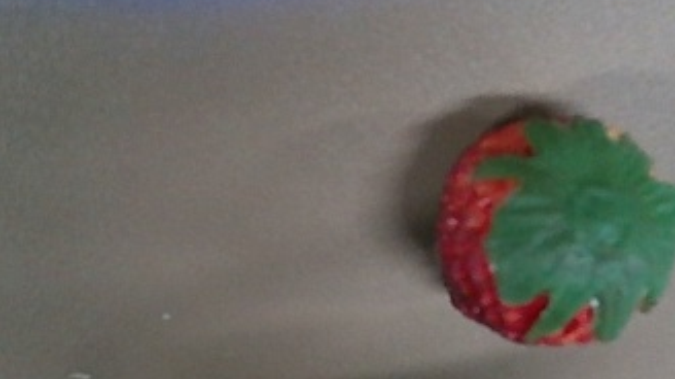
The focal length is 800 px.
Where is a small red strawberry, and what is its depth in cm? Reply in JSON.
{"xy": [560, 233], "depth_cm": 9.4}
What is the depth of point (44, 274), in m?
0.116
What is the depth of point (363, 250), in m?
0.121
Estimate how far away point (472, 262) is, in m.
0.100
